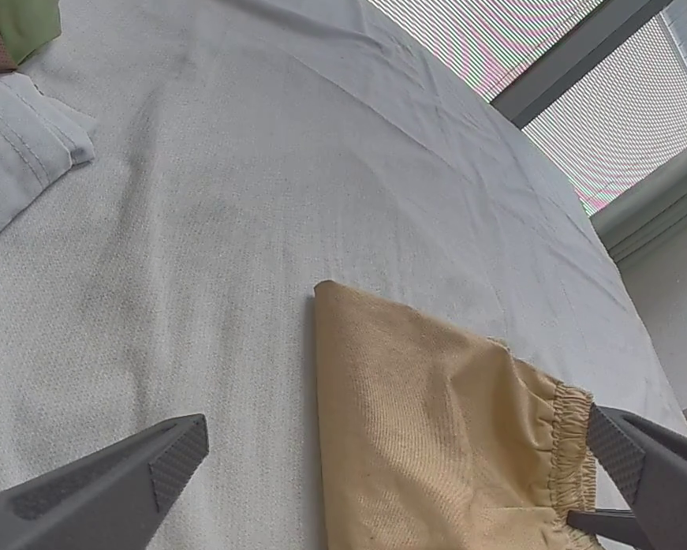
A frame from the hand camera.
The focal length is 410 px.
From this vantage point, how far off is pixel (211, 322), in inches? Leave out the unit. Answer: 9.4
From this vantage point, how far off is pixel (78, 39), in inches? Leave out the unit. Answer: 10.2
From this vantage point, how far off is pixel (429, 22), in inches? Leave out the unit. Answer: 43.5
